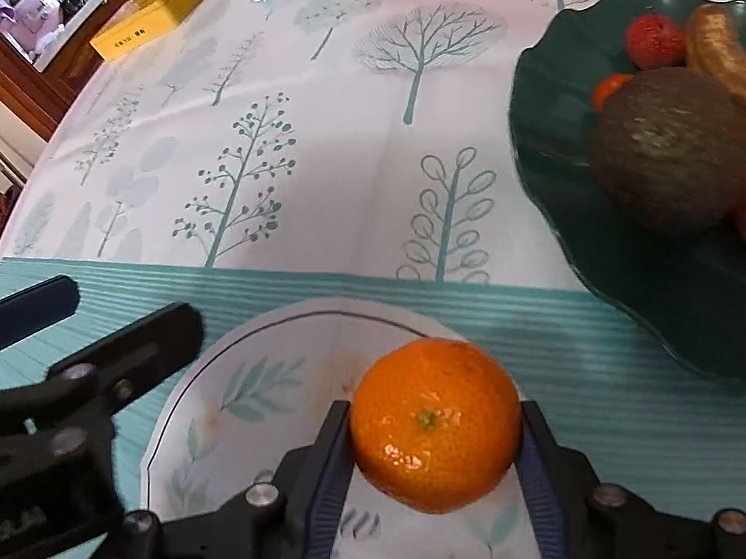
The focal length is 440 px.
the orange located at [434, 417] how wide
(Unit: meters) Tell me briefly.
roughly 0.044 m
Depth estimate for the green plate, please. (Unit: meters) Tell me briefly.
The camera is 0.135 m from the green plate.
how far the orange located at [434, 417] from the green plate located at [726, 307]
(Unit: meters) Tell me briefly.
Somewhere around 0.117 m.
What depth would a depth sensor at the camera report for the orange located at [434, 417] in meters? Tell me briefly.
Around 0.099 m.
